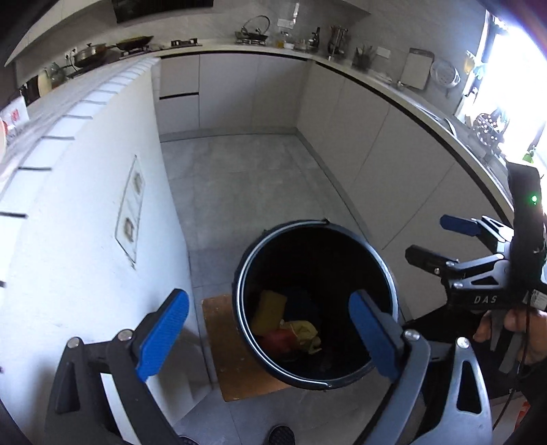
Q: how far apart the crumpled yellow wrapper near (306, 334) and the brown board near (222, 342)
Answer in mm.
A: 182 mm
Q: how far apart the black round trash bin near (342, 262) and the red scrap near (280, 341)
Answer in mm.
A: 193 mm
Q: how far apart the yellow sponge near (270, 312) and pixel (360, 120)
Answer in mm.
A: 1118 mm
